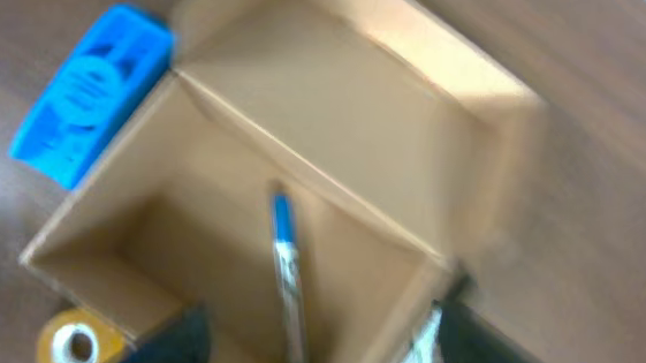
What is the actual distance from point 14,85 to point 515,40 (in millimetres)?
435

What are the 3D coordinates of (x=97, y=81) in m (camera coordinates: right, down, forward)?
(-0.171, -0.076, 0.283)

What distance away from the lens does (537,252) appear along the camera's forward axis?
1.055 ft

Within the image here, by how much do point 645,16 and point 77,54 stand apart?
0.51 meters

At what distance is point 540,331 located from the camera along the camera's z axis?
315mm

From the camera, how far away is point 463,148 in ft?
0.86

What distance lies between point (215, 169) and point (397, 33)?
0.580ft

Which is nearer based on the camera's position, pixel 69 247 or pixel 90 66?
pixel 69 247

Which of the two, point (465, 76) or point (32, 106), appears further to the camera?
point (32, 106)

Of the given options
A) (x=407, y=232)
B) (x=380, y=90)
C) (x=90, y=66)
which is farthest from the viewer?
(x=90, y=66)

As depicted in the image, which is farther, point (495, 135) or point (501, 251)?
point (501, 251)

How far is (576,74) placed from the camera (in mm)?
342

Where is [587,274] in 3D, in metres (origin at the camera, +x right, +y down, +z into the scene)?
(0.232, 0.082, 0.323)

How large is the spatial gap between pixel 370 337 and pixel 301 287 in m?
0.08

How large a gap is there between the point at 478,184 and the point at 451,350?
0.616 feet

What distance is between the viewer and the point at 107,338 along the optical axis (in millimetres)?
274

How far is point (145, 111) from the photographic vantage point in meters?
0.21

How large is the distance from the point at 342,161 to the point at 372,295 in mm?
139

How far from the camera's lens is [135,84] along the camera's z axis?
287mm

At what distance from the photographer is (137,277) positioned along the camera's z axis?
0.28 meters

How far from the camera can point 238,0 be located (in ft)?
0.75

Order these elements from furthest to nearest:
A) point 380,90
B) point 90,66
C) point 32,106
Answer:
point 32,106 > point 90,66 > point 380,90

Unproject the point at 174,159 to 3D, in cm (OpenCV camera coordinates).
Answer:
(-11.3, -1.7, 28.5)
